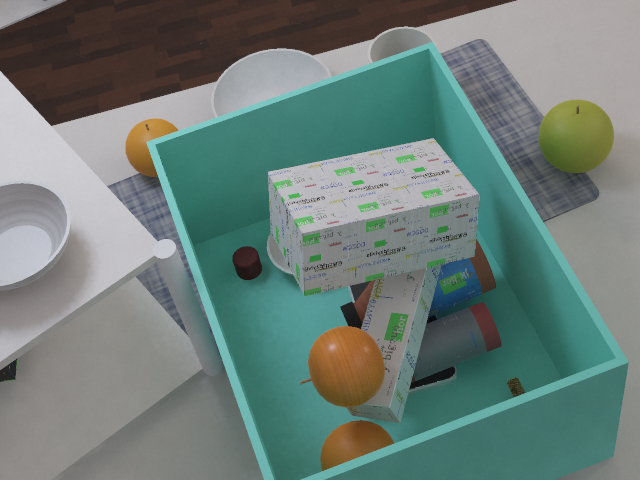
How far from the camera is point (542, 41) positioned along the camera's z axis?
1.37m

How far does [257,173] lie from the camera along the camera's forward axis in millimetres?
1196

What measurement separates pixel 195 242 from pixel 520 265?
358mm

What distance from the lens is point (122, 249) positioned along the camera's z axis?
1.00m

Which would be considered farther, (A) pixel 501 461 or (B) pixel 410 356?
(B) pixel 410 356

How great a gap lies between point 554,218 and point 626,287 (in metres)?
0.11

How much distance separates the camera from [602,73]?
52.11 inches

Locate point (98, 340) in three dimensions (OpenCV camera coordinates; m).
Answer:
(-0.228, 0.103, 1.187)

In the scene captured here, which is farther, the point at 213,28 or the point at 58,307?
the point at 213,28

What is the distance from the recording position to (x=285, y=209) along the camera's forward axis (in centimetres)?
99.6

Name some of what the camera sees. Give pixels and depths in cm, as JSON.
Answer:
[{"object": "cylinder", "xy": [247, 263], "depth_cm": 119.2}]

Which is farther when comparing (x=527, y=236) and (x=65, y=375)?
(x=65, y=375)

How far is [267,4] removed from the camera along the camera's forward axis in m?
2.55

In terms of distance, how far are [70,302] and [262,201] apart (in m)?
0.31

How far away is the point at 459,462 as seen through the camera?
0.94m

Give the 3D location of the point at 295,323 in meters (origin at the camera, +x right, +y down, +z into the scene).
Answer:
(-0.025, 0.085, 1.171)

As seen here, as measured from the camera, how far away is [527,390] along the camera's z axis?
43.01 inches

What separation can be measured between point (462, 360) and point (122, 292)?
373 millimetres
